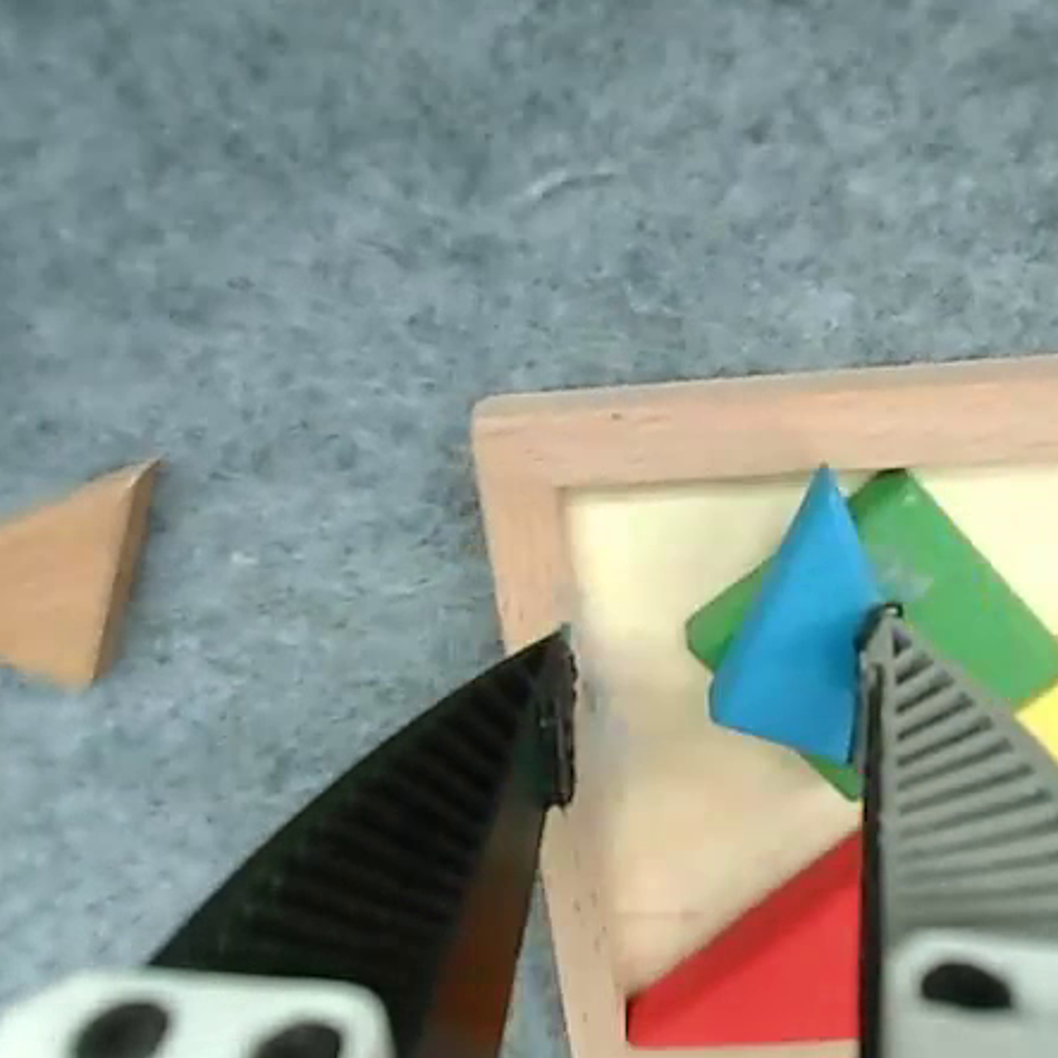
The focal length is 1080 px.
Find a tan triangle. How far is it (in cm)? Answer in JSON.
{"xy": [32, 591], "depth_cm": 13.7}
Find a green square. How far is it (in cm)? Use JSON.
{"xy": [951, 614], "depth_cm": 13.5}
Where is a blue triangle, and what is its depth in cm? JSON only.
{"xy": [784, 638], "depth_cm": 12.5}
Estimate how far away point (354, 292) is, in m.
0.128
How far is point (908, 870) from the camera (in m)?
0.086
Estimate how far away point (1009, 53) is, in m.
0.115
